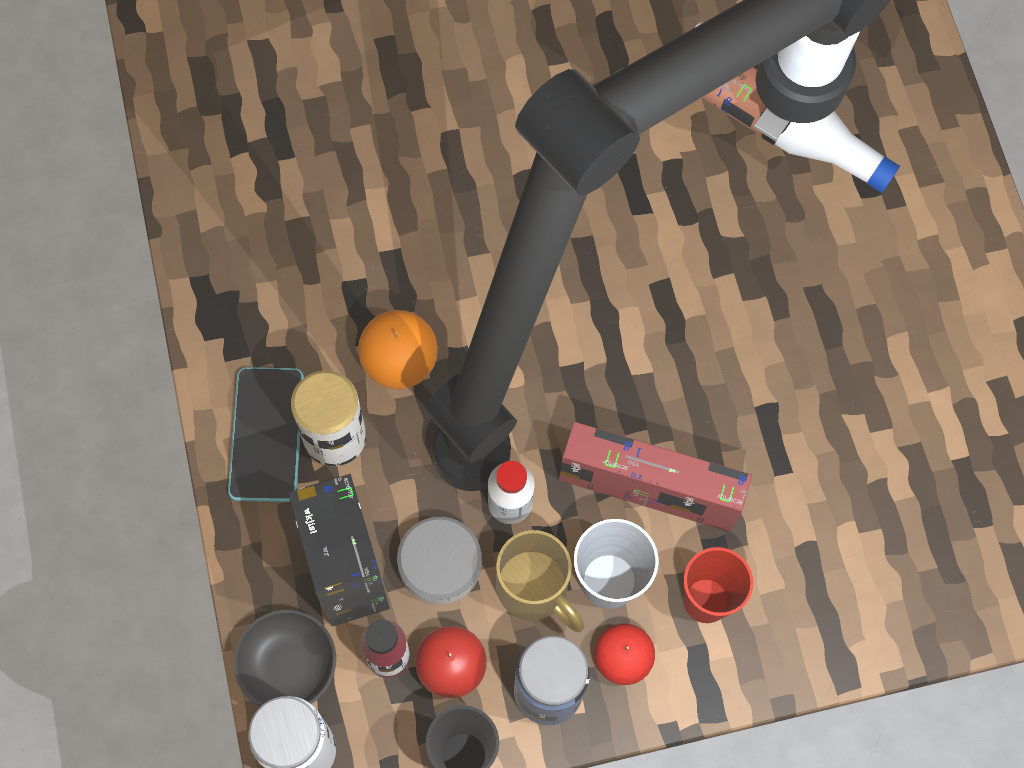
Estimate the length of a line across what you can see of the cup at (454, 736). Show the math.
Actual span ≈ 6.6 cm
Edges: (427, 736), (498, 736)
Span in the image = 498 - 427 = 71 px
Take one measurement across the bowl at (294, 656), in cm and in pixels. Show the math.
Actual span ≈ 10.0 cm
Edges: (234, 660), (335, 654)
Span in the image = √((335 - 234)² + (660 - 654)²) = 101 px
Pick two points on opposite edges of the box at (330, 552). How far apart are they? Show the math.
Actual span ≈ 6.1 cm
Edges: (306, 560), (370, 541)
Span in the image = √((370 - 306)² + (560 - 541)²) = 67 px
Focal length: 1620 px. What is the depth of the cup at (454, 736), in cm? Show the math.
Depth = focal length · actual span / span in the image = 1620 · 6.6 / 71 = 150.6 cm
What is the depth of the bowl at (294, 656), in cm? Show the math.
Depth = focal length · actual span / span in the image = 1620 · 10.0 / 101 = 160.4 cm
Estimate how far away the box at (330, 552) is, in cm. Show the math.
Depth = focal length · actual span / span in the image = 1620 · 6.1 / 67 = 147.5 cm
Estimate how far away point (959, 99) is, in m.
1.85
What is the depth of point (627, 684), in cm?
159.6
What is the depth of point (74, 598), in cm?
248.3
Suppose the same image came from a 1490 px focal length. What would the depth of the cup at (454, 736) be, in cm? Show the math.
Depth = focal length · actual span / span in the image = 1490 · 6.6 / 71 = 138.5 cm
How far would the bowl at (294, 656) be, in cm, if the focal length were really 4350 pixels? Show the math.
Depth = focal length · actual span / span in the image = 4350 · 10.0 / 101 = 430.7 cm
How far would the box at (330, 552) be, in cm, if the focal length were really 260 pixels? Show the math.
Depth = focal length · actual span / span in the image = 260 · 6.1 / 67 = 23.7 cm
